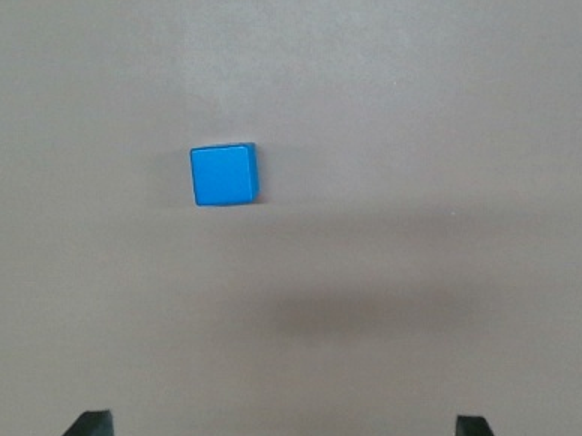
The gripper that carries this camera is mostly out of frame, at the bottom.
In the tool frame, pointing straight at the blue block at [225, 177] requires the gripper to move up.
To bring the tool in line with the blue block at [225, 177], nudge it left.
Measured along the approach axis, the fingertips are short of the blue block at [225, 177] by 34 cm.
